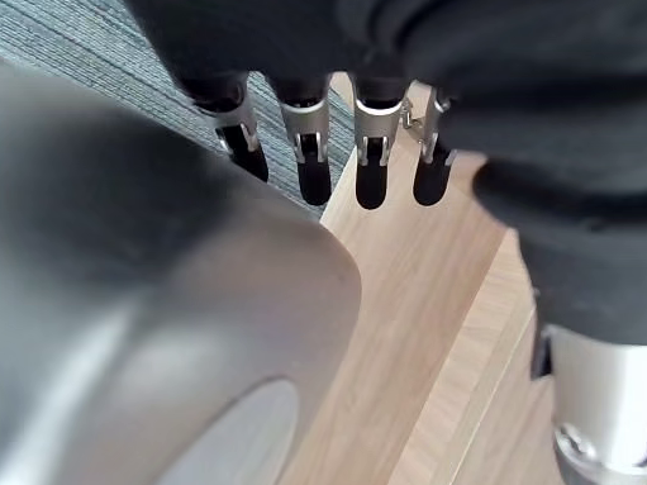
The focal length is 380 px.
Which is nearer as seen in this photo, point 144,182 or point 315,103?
point 144,182

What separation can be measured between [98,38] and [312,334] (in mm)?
595

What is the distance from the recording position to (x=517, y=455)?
0.871 ft

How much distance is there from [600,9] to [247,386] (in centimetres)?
8.3

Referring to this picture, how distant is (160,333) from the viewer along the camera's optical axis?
0.216 feet

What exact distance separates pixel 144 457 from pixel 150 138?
0.060 metres

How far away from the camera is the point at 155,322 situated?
65mm

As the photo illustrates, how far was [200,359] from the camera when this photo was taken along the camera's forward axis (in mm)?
71

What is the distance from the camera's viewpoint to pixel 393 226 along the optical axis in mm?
658

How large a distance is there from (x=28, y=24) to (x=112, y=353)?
0.624m

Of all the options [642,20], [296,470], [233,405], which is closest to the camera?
[642,20]

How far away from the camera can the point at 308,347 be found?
103 mm

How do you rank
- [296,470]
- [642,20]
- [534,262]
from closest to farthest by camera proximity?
[642,20] < [534,262] < [296,470]

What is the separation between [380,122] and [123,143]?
0.086m

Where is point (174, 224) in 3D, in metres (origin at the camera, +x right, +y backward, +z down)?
(-0.027, -0.073, -0.003)

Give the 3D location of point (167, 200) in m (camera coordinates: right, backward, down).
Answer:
(-0.029, -0.076, -0.008)

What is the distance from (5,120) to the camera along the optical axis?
0.070 metres

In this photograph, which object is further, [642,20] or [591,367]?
[591,367]

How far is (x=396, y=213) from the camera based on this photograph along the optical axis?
0.657 metres

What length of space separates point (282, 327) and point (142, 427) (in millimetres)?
34

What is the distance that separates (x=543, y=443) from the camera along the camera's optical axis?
27.5 cm

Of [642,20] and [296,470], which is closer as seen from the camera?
[642,20]

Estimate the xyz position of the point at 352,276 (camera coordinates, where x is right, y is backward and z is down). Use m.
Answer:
(0.011, -0.133, 0.012)
